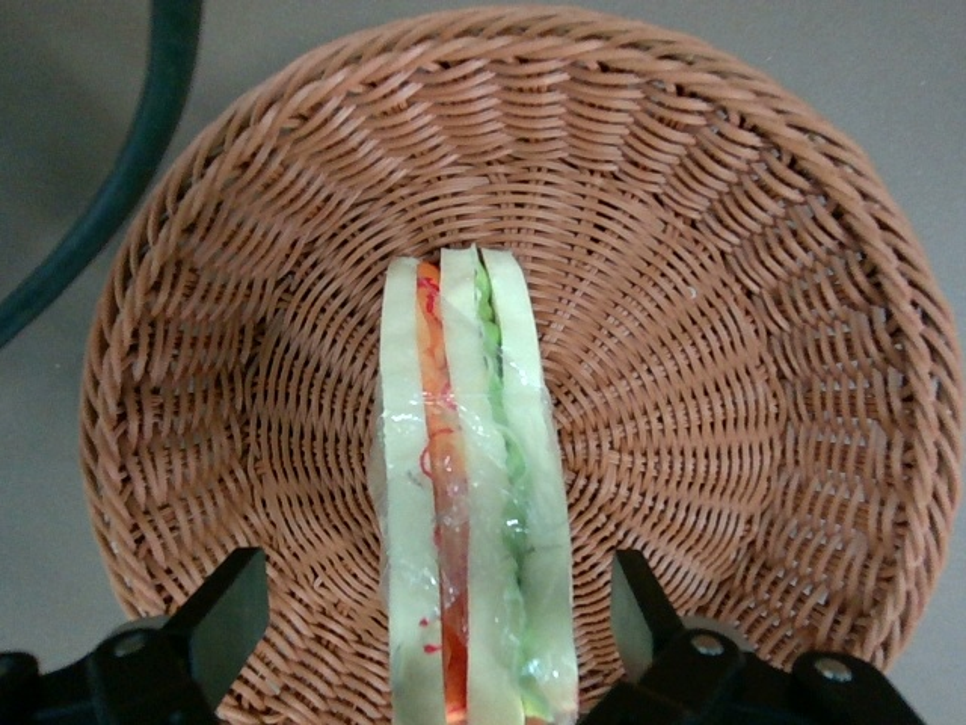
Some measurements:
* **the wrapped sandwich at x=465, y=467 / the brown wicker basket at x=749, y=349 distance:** 5.1 inches
